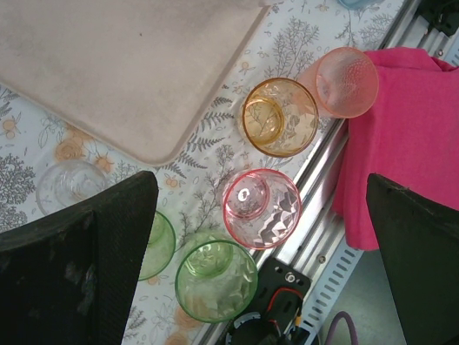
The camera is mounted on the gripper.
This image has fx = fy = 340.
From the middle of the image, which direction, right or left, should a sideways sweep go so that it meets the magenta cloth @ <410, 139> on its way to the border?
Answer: right
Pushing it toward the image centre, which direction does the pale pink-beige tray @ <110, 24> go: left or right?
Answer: right
